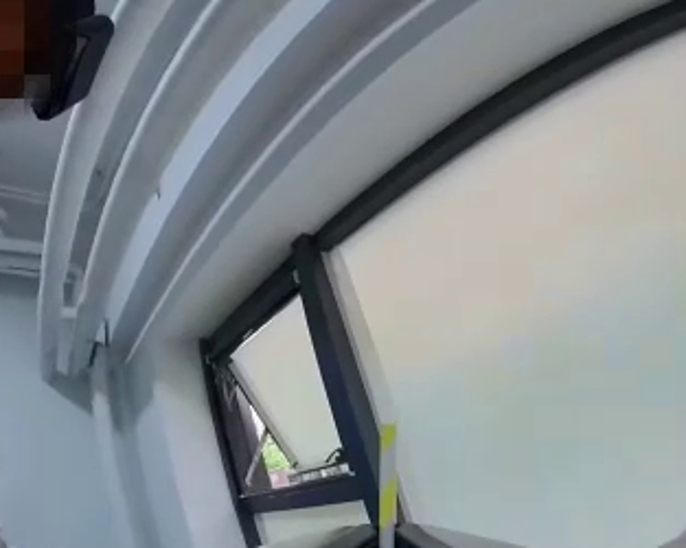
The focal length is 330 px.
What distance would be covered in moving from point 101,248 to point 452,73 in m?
1.345

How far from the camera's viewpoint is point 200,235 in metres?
1.336

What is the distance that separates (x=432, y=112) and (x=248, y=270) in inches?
34.40

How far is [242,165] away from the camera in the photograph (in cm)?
117.8

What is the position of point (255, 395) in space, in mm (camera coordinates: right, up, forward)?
(-479, -622, 1670)

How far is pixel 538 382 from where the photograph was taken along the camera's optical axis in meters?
0.694

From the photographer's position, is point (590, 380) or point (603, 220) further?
point (603, 220)

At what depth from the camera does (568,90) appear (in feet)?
2.592

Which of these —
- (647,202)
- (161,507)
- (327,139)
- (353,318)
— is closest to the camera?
(647,202)

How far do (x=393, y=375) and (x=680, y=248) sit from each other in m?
0.850

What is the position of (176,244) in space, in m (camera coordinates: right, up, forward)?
(-0.718, 0.149, 1.433)

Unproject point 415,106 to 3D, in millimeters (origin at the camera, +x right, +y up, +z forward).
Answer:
(180, 457, 880)

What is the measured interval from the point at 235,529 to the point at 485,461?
1277mm

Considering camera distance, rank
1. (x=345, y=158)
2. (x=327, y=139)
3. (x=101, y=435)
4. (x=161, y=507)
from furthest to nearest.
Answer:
1. (x=101, y=435)
2. (x=161, y=507)
3. (x=345, y=158)
4. (x=327, y=139)

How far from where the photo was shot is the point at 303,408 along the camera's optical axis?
1449 mm

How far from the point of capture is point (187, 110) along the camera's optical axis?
926mm

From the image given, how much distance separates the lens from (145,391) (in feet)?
5.443

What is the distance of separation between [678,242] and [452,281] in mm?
582

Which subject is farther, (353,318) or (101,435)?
(101,435)

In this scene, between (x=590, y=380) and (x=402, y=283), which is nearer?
(x=590, y=380)

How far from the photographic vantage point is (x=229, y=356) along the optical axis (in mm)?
1612

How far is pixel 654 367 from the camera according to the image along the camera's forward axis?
0.520 meters

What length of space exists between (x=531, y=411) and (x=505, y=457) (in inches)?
5.74
